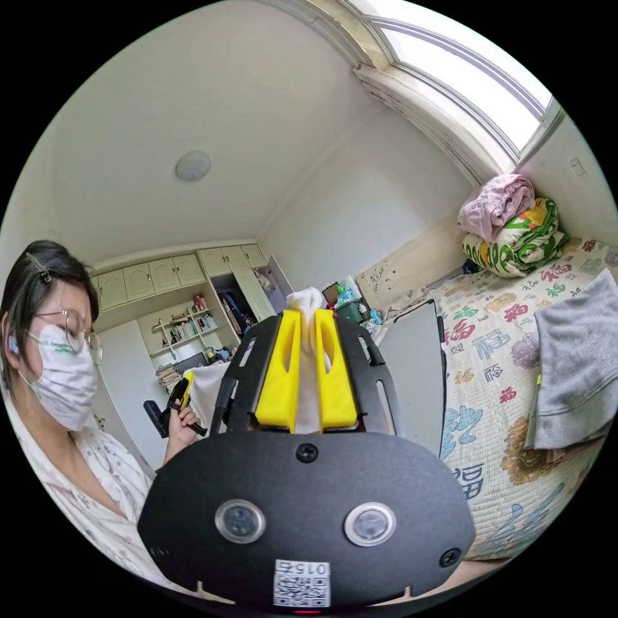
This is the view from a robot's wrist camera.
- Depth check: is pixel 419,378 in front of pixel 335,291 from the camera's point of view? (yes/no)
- Yes
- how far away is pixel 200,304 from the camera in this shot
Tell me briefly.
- It's 5.32 m away.
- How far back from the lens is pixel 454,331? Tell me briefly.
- Estimated at 1.28 m.
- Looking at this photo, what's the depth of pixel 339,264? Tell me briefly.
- It's about 4.55 m away.
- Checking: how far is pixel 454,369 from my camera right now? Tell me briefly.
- It's roughly 0.86 m from the lens.
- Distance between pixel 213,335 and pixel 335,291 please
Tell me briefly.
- 4.00 m or so.
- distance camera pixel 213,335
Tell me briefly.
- 5.36 m, roughly.
